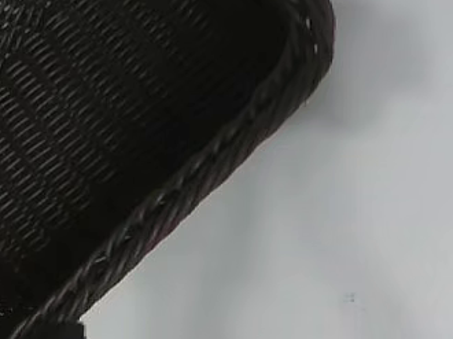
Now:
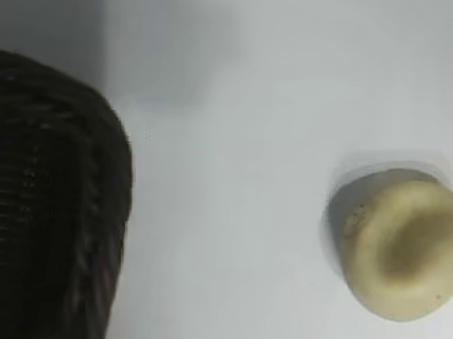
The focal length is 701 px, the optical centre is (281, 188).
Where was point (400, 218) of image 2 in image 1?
out of view
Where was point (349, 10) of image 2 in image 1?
out of view
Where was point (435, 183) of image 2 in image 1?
out of view
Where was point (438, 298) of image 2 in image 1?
out of view
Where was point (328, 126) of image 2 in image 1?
out of view
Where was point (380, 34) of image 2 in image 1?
out of view
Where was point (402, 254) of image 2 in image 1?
out of view
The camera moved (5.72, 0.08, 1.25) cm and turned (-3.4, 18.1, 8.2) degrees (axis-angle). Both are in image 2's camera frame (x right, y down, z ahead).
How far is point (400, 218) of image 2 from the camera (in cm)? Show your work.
Match in image 1: out of view, so can't triangulate
Depth by eye ≈ 29.7 cm
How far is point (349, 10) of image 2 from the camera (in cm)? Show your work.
Match in image 1: out of view, so can't triangulate
Depth by eye ≈ 31.0 cm
